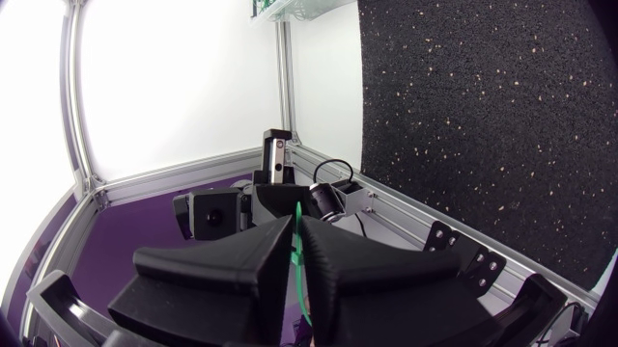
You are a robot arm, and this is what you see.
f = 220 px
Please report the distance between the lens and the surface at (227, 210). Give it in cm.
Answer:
Around 19.0 cm
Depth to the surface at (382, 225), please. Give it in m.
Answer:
Around 0.443 m
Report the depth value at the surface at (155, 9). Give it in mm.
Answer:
Around 457 mm
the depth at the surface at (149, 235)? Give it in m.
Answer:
Around 1.890 m
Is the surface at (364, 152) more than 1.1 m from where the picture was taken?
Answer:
No
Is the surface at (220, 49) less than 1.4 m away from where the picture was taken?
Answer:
Yes
